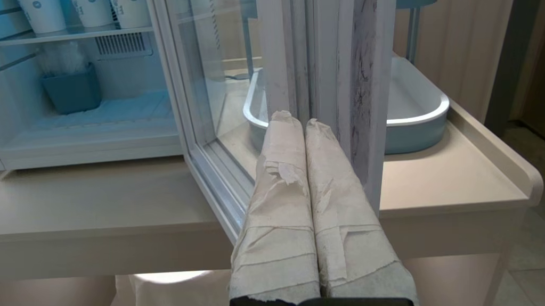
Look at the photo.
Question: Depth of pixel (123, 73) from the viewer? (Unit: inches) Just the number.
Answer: 28.3

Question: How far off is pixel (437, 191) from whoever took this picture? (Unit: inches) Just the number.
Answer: 18.6

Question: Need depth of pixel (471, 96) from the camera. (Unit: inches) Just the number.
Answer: 44.5

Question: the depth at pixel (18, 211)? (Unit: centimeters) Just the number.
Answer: 49.8

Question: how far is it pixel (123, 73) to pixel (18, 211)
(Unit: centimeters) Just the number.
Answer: 33.9

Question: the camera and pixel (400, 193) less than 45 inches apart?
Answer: Yes

